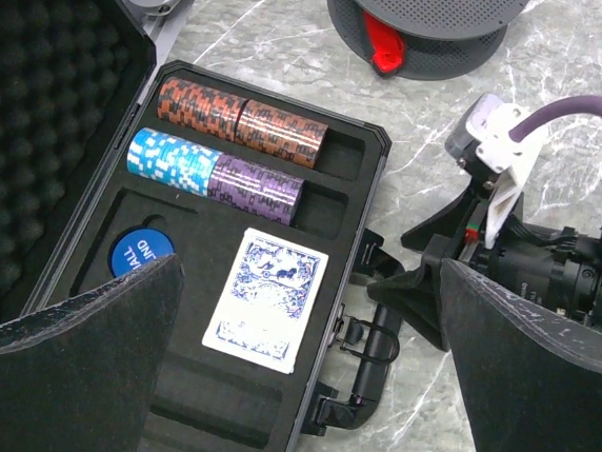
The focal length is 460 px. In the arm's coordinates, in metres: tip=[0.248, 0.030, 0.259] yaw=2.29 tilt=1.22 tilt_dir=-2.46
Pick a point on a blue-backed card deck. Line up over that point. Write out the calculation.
Blue-backed card deck: pixel (265, 301)
Going straight down, the gripper lands at: (294, 322)
Error right in the image ≈ -0.021 m
Error up in the image ≈ 0.014 m
Image right, in the arm's axes = (cos(yaw), sin(yaw)) = (cos(2.29), sin(2.29)) = (-0.659, 0.752)
Image up, in the arm's axes = (-sin(yaw), cos(yaw)) = (-0.752, -0.659)
Move = error right × image right + error up × image up = -0.021 × (-0.659, 0.752) + 0.014 × (-0.752, -0.659) = (0.003, -0.025) m
New position = tip + move = (0.248, 0.030) + (0.003, -0.025) = (0.251, 0.005) m
Distance to move = √(0.003² + (-0.025)²) = 0.025 m
Lined up to begin with (within 0.02 m)? 0.025 ≥ 0.02, so no
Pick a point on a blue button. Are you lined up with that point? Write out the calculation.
Blue button: pixel (144, 243)
Going straight down, the gripper lands at: (294, 322)
Error right in the image ≈ -0.120 m
Error up in the image ≈ 0.061 m
Image right, in the arm's axes = (cos(yaw), sin(yaw)) = (cos(2.29), sin(2.29)) = (-0.659, 0.752)
Image up, in the arm's axes = (-sin(yaw), cos(yaw)) = (-0.752, -0.659)
Move = error right × image right + error up × image up = -0.120 × (-0.659, 0.752) + 0.061 × (-0.752, -0.659) = (0.033, -0.130) m
New position = tip + move = (0.248, 0.030) + (0.033, -0.130) = (0.281, -0.100) m
Distance to move = √(0.033² + (-0.130)²) = 0.134 m
Lined up (within 0.02 m)? 0.134 ≥ 0.02, so no
